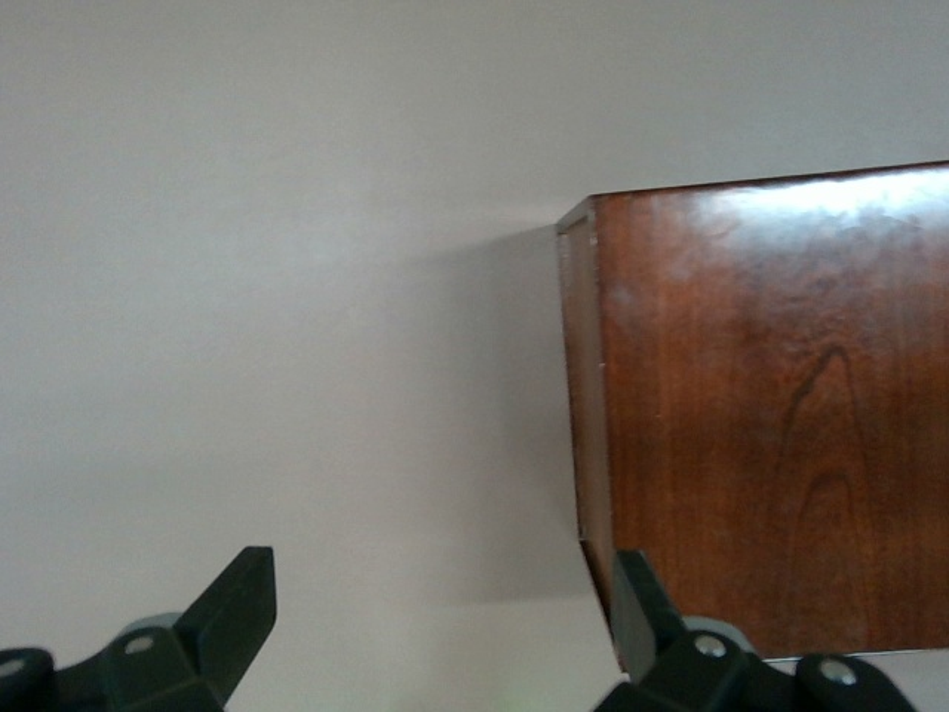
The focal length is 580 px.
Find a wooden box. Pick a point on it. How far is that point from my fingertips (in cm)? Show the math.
Where the fingertips would meet: at (443, 579), depth: about 16.4 cm
Wooden box: at (756, 327), depth: about 38.1 cm
Forward = object depth - fingertip depth = 38.1 - 16.4 = 21.7 cm
Right of the fingertips: about 19.5 cm
Down from the fingertips: about -8.6 cm
Distance = sqrt(forward^2 + right^2 + down^2) = sqrt(21.7^2 + 19.5^2 + (-8.6)^2) = 30.4 cm
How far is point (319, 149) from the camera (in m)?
0.576
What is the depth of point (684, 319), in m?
0.382
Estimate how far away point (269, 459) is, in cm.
62.3
